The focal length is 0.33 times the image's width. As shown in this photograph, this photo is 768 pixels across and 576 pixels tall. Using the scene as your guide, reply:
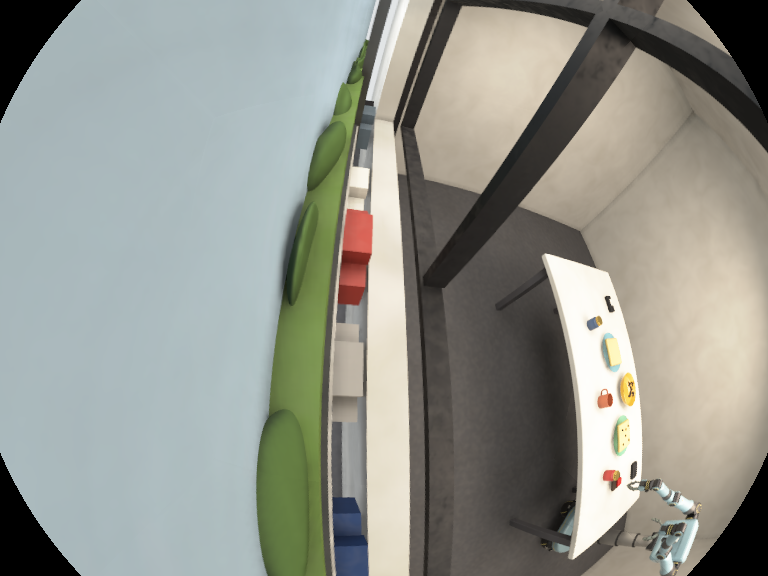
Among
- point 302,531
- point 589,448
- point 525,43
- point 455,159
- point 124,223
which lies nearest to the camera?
point 124,223

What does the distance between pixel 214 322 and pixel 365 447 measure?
67.5cm

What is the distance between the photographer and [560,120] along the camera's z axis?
297mm

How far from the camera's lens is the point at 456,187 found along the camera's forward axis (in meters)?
2.764

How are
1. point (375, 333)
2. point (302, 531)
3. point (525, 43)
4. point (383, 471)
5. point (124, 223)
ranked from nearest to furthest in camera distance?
point (124, 223)
point (302, 531)
point (383, 471)
point (375, 333)
point (525, 43)

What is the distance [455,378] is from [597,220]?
357.1 centimetres

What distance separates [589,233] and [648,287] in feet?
4.596

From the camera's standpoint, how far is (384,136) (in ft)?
4.156

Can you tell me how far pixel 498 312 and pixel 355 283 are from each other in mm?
1859

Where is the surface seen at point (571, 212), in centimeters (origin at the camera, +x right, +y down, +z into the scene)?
(282.1, -113.6, 293.8)

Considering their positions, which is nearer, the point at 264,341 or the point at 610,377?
the point at 264,341

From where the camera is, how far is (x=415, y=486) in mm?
1292

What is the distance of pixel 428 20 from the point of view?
1.111m

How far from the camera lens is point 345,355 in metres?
0.532

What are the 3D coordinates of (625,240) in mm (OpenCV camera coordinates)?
(3474, -683, 2389)

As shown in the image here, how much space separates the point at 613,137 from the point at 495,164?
1.668 m

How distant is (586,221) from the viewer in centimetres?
305.8

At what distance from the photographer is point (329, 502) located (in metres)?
0.261

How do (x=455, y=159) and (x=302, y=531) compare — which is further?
(x=455, y=159)

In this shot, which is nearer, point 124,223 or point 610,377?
point 124,223

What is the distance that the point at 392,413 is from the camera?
2.104 feet

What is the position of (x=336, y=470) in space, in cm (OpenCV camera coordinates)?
(-29.3, 112.7, 125.4)

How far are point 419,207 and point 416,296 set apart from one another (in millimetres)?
1006
